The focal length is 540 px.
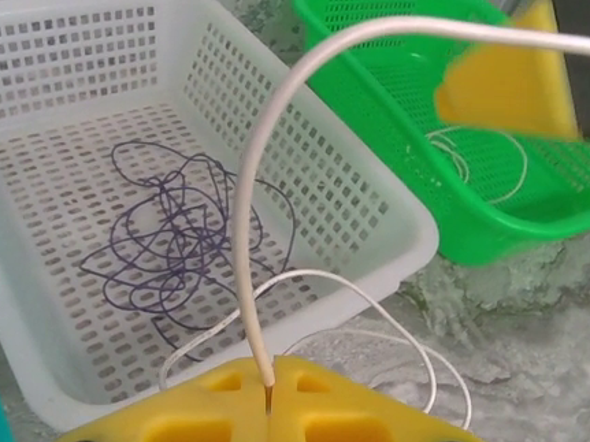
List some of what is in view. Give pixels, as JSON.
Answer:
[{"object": "whitish cable", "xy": [241, 215]}]

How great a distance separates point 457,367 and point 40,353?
0.303m

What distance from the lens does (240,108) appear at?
470 mm

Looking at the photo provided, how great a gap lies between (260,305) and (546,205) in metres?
0.339

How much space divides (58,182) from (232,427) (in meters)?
0.407

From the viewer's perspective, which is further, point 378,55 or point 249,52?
point 378,55

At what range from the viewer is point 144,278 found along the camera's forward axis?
392 millimetres

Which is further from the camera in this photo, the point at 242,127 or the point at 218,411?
the point at 242,127

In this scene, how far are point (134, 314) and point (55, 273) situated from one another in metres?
0.066

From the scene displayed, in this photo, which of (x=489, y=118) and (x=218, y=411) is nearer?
(x=218, y=411)

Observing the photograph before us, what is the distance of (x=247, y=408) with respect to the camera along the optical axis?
7.3cm

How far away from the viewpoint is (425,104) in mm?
638

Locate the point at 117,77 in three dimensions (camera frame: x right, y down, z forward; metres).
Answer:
(-0.168, -0.135, 0.489)

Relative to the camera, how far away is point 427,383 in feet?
1.336

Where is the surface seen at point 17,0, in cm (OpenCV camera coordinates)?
(-22.3, -17.7, 40.5)

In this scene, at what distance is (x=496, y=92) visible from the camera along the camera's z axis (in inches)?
5.84

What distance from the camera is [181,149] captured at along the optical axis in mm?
488

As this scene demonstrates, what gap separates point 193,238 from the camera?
0.426 meters
